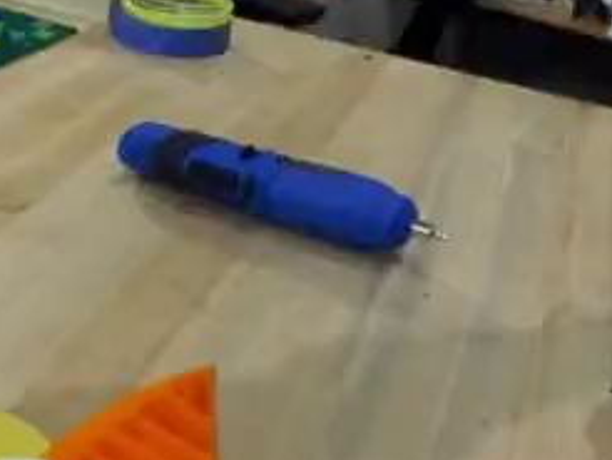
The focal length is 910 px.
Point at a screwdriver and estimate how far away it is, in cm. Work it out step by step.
Location: (262, 182)
Edges: (117, 141), (432, 235)
Span in the image = sqrt((432 - 117)^2 + (235 - 141)^2) = 329 px
True span: about 22.7 cm
Distance = focal length * true span / span in the image = 910 * 22.7 / 329 = 62.8 cm
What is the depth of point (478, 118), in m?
0.834
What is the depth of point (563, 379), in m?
0.506
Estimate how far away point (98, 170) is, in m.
0.643
